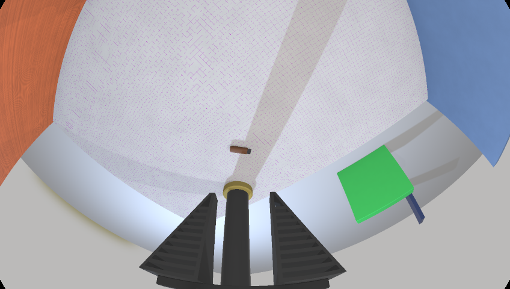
[INFO] the plug at pixel (240, 150) horizontal side vs hand: left
[INFO] sideways move to point (216, 140) (inches; count right as positive): -3.1
[INFO] fingertip-to-point (163, 69) distance (inches): 12.1
